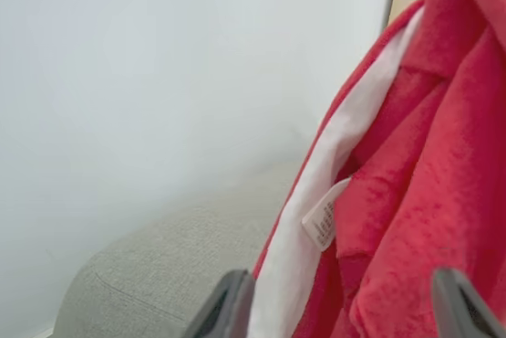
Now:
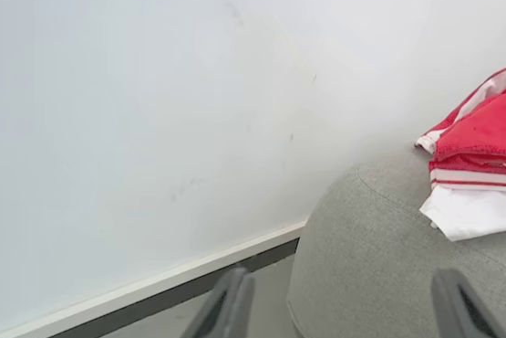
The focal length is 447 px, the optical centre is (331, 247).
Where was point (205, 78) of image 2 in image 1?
out of view
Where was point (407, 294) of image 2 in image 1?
out of view
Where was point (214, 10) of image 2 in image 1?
out of view
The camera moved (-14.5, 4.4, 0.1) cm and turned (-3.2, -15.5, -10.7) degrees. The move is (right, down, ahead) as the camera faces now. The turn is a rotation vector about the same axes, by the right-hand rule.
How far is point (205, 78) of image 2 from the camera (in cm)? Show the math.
In image 1: out of view, so can't triangulate
Depth by eye ≈ 56.1 cm
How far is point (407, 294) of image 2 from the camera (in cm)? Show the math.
In image 1: out of view, so can't triangulate
Depth by eye ≈ 44.9 cm
